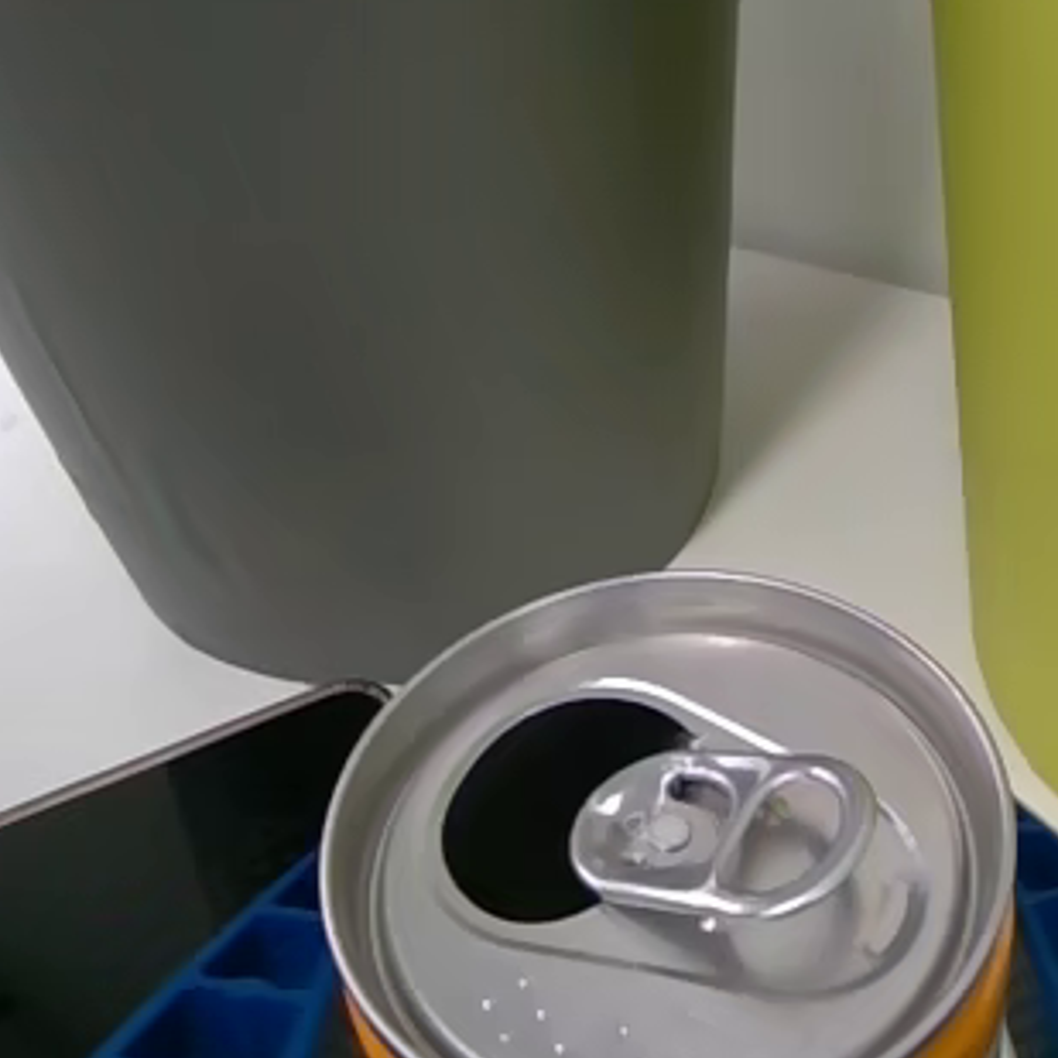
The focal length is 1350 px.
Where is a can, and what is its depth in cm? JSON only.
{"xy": [686, 994], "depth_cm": 9.2}
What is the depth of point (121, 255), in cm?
22.4
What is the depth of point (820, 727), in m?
0.116
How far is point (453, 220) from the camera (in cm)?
22.8
